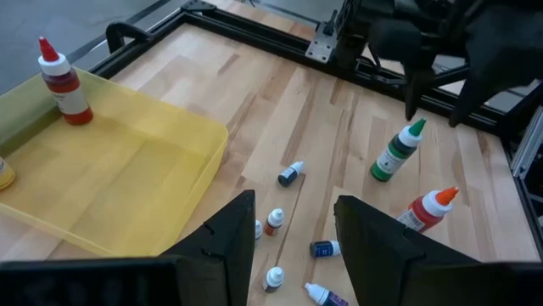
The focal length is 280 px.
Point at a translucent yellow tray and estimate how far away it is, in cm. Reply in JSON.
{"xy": [115, 173], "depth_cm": 35.2}
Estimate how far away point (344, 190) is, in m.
0.406
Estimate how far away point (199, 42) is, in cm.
57.4
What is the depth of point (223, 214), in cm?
8.1
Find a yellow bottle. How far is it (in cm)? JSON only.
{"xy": [6, 171], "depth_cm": 30.6}
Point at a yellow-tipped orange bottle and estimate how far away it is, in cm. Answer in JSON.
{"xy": [422, 215], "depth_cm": 31.2}
